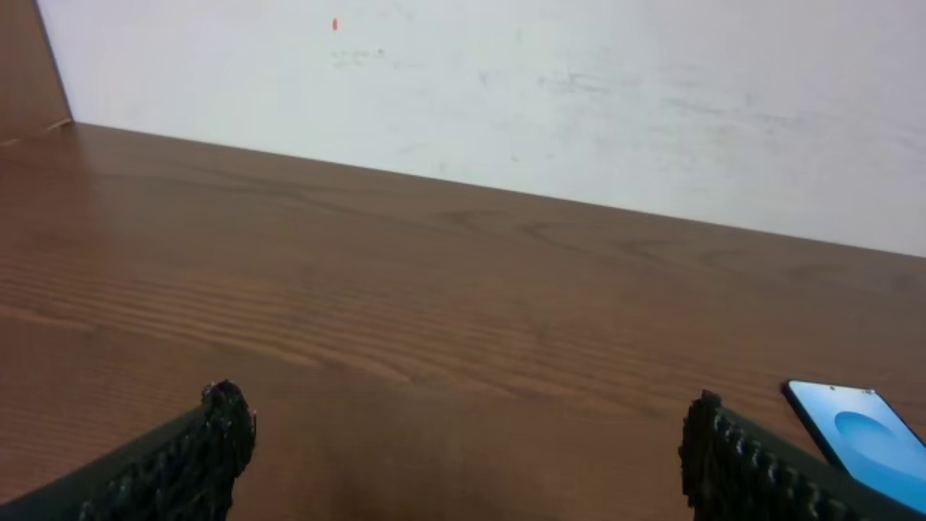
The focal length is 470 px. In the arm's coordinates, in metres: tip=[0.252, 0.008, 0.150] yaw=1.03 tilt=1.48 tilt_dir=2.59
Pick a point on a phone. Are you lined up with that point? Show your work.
Phone: pixel (861, 431)
Spot straight below the gripper: below the picture
Gap right in the picture ≈ 0.303 m
Gap up in the picture ≈ 0.155 m
Picture right, in the arm's axes = (cos(yaw), sin(yaw)) = (cos(1.03), sin(1.03)) = (0.515, 0.857)
Picture up, in the arm's axes = (-sin(yaw), cos(yaw)) = (-0.857, 0.515)
Move = gap right * picture right + gap up * picture up = 0.303 * (0.515, 0.857) + 0.155 * (-0.857, 0.515) = (0.023, 0.339) m
Target = tip + move = (0.252, 0.008) + (0.023, 0.339) = (0.275, 0.347) m
Length of the move = sqrt(0.023^2 + 0.339^2) = 0.340 m
Lined up (within 0.02 m)? 0.340 >= 0.02, so no
